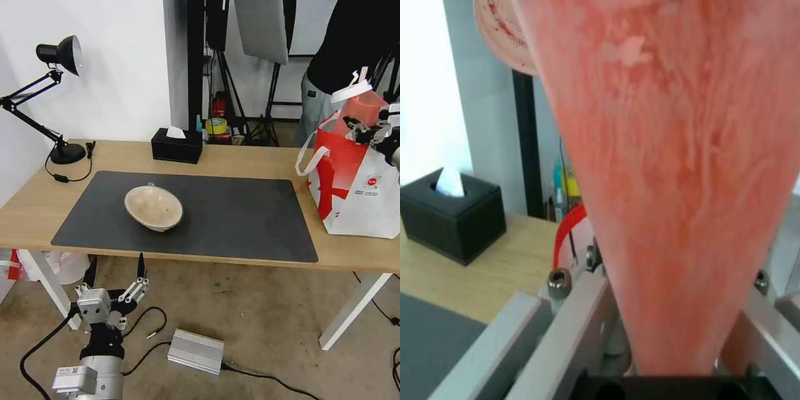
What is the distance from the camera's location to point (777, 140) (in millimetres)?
47

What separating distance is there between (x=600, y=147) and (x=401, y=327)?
1.857 feet

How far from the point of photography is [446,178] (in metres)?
0.640

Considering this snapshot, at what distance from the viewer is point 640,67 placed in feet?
0.148

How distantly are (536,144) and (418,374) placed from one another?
543 mm

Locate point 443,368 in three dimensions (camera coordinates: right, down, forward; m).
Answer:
(-0.233, 0.189, 0.414)

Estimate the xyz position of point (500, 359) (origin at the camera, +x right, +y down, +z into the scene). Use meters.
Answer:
(-0.024, 0.029, 0.066)

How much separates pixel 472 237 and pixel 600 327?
22.70 inches

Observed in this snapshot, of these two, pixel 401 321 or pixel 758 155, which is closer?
pixel 758 155

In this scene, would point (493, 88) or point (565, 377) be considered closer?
point (565, 377)

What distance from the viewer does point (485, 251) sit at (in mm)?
620

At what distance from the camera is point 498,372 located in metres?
0.065

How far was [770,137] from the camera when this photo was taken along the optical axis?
0.153 ft

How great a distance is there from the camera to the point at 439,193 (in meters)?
0.615

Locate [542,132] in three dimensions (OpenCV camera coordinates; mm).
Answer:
(-189, -168, 905)

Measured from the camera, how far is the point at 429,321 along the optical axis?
0.481 m

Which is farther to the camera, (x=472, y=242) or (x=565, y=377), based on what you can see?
(x=472, y=242)

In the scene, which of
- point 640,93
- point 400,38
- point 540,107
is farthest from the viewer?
point 540,107

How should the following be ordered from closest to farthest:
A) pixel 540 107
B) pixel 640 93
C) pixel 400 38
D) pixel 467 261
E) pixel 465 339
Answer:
pixel 640 93
pixel 465 339
pixel 467 261
pixel 400 38
pixel 540 107

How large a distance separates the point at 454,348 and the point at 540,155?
21.72 inches

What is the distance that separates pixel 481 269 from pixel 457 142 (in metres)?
0.304

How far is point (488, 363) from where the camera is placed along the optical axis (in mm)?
65
